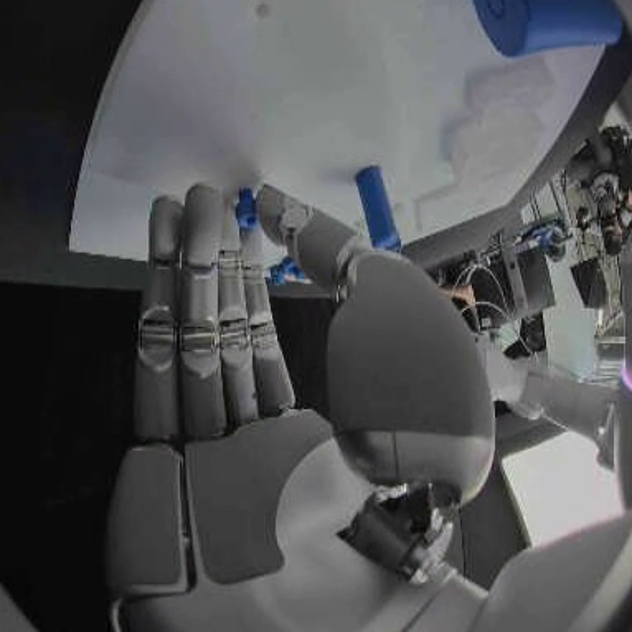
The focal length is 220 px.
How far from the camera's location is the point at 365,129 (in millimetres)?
100

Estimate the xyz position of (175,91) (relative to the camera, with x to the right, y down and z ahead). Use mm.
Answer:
(-49, -62, 51)

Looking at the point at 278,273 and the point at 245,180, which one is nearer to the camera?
the point at 245,180

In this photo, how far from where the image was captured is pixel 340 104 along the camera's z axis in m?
0.082

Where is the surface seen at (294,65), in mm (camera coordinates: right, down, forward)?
(-7, -74, 60)

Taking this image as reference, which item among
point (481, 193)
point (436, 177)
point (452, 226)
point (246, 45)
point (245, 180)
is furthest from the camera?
point (452, 226)

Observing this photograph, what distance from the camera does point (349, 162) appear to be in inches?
4.91

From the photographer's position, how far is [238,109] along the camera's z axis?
7.0 centimetres

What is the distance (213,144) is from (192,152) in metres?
0.011

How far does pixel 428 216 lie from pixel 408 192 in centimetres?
8.4

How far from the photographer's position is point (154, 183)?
0.087m

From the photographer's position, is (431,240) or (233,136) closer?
(233,136)

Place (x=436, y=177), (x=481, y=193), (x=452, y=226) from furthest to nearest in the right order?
1. (x=452, y=226)
2. (x=481, y=193)
3. (x=436, y=177)

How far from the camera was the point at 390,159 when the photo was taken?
129 mm

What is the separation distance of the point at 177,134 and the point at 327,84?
66 mm

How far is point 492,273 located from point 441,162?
1331 millimetres

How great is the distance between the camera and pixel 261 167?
10.8cm

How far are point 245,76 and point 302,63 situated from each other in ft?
0.072

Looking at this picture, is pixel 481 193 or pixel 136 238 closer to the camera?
pixel 136 238

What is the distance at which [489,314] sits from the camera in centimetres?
110.9

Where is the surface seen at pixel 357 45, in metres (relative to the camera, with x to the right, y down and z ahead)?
(0.017, -0.080, 0.057)

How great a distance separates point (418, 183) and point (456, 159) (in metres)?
0.038

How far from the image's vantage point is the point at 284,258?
0.863 ft
